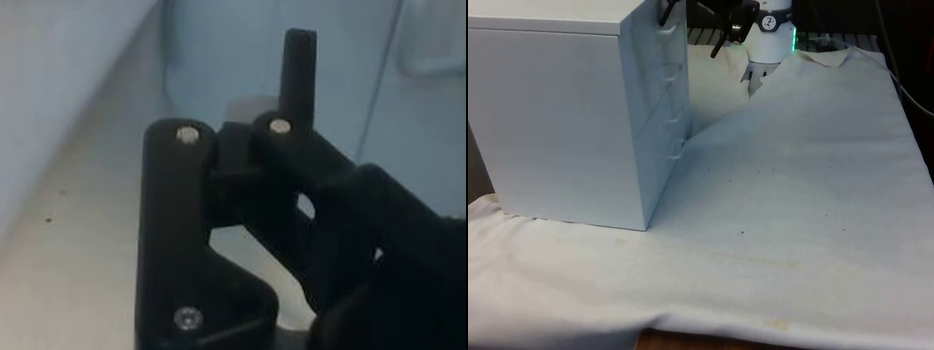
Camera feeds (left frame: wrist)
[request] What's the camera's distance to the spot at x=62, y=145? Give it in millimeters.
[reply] 509 millimetres.
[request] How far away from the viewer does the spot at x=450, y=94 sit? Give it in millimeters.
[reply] 323 millimetres.
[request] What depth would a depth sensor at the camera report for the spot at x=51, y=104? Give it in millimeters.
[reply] 500 millimetres.
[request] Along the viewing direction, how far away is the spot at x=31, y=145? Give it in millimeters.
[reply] 508 millimetres.
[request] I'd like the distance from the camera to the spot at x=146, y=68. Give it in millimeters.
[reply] 531 millimetres.
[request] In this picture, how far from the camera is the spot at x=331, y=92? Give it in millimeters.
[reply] 390 millimetres.
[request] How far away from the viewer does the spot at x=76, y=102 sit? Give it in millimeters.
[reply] 500 millimetres.
